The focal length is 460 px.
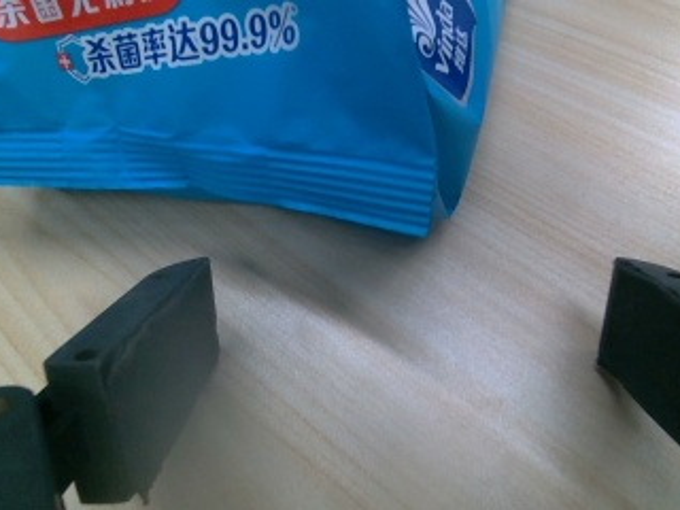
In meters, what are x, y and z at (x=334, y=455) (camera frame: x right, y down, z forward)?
(-0.001, 0.040, 0.092)

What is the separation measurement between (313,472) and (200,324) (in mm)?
37

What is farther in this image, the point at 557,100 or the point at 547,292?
the point at 557,100

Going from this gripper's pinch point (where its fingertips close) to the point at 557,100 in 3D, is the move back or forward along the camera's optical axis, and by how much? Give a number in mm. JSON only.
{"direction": "forward", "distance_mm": 21}

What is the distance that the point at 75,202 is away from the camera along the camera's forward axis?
124 mm

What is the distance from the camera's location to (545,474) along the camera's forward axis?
0.287 ft

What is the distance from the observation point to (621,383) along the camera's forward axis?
89 millimetres

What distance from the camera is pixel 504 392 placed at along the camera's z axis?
0.095 metres

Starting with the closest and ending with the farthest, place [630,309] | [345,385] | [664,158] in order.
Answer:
[630,309] → [345,385] → [664,158]

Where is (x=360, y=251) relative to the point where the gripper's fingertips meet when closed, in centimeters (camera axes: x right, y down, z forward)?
(-1.0, -0.7, 0.1)

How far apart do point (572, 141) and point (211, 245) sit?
4.00 inches

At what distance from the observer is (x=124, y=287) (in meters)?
0.112

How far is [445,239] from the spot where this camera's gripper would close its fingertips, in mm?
15

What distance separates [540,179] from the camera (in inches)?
4.73

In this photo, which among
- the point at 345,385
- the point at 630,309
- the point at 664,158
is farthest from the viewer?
the point at 664,158

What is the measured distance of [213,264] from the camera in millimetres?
114

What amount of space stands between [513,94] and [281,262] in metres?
0.086

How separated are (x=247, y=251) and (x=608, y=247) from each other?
89mm

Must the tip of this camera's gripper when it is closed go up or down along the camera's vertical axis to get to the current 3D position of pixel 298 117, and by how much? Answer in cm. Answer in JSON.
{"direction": "up", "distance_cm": 3.3}

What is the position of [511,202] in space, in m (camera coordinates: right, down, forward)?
(0.044, -0.013, 0.117)

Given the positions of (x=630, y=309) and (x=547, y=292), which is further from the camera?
(x=547, y=292)

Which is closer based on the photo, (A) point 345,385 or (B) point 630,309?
(B) point 630,309

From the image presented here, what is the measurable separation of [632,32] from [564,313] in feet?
0.348

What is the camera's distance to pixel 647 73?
135 mm

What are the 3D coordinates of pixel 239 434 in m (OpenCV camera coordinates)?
(-0.020, 0.036, 0.095)

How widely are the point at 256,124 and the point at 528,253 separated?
70mm

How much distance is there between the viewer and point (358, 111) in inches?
3.46
